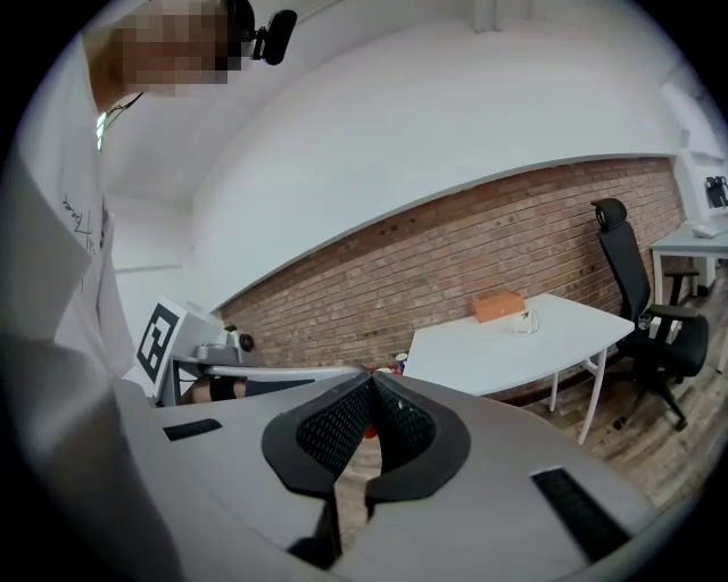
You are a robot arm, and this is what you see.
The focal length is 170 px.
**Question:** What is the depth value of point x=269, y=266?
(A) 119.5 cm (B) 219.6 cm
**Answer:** (A)

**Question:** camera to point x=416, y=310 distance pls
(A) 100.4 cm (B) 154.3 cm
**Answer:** (A)

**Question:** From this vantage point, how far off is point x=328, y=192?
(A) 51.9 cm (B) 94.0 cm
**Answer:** (B)

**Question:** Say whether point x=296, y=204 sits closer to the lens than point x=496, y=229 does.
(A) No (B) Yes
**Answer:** (A)

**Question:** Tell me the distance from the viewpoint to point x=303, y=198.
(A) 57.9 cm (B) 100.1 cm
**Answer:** (B)

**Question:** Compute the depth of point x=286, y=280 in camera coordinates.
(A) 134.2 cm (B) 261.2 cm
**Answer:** (A)

